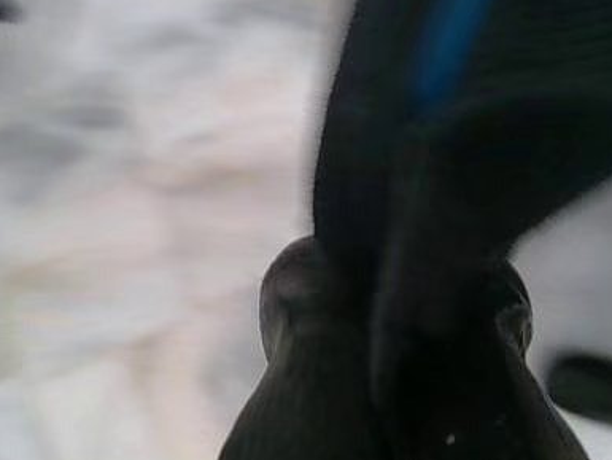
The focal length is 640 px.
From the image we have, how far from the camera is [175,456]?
0.77 metres

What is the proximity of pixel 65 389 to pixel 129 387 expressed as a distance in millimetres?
89

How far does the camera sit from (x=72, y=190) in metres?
0.85

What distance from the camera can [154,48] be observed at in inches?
33.42

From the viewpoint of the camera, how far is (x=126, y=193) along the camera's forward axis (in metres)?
0.83

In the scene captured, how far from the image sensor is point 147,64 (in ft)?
2.78

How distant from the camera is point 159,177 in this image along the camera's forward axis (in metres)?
0.82

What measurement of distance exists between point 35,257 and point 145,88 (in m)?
0.26

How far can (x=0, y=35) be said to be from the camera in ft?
2.99

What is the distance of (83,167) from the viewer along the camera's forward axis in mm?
851

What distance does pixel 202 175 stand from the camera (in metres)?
0.81

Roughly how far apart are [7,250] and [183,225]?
0.25m

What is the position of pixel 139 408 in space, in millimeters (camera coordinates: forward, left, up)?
(789, 206, -222)

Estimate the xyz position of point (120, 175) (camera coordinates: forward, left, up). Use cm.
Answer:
(83.6, 23.7, 6.8)

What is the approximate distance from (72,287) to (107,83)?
270mm

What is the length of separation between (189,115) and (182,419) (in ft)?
1.24

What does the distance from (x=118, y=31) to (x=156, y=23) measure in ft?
0.18

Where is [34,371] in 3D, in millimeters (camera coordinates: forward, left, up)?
(830, 351, -185)
